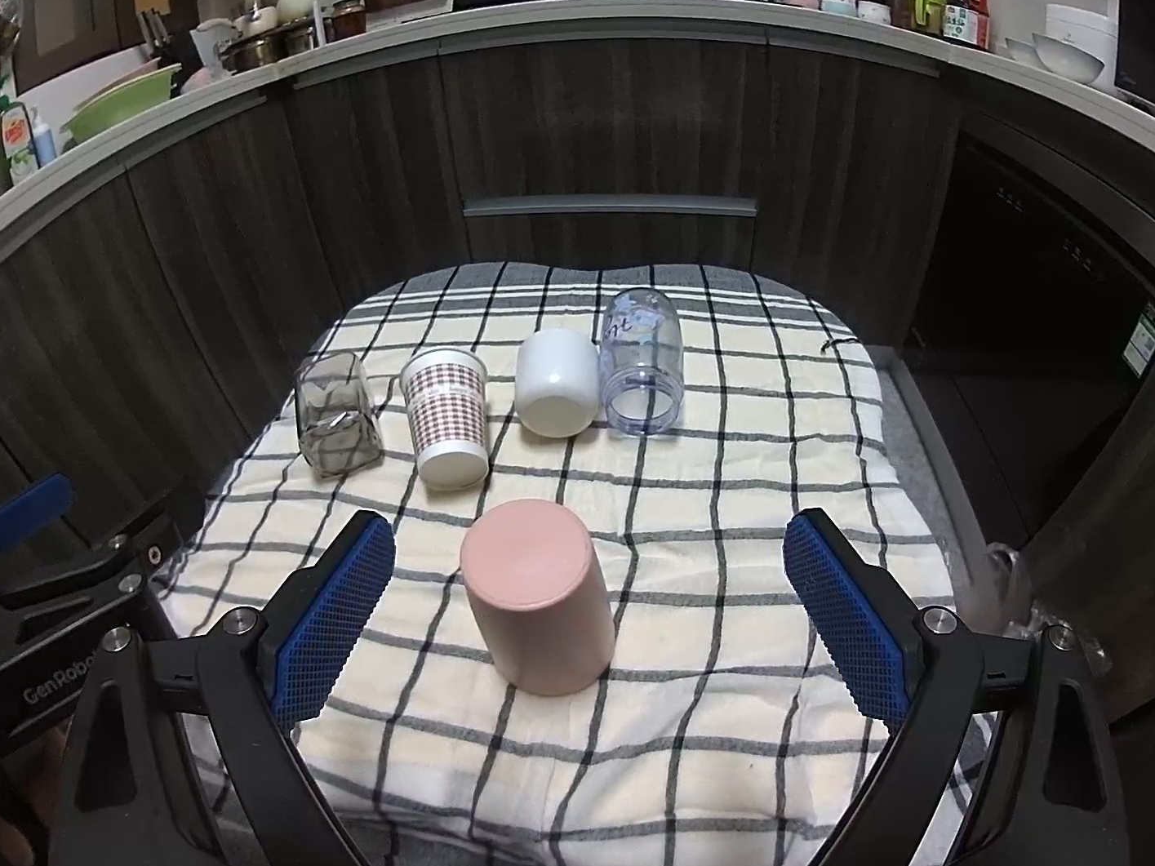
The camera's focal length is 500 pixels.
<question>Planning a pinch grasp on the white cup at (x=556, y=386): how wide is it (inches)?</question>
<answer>2.4</answer>
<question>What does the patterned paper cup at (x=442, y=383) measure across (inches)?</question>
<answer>2.3</answer>
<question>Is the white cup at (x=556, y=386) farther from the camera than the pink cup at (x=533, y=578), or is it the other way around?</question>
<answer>white cup</answer>
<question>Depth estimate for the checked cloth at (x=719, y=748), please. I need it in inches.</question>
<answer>8.2</answer>
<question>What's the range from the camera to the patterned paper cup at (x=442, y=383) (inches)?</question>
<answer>14.1</answer>
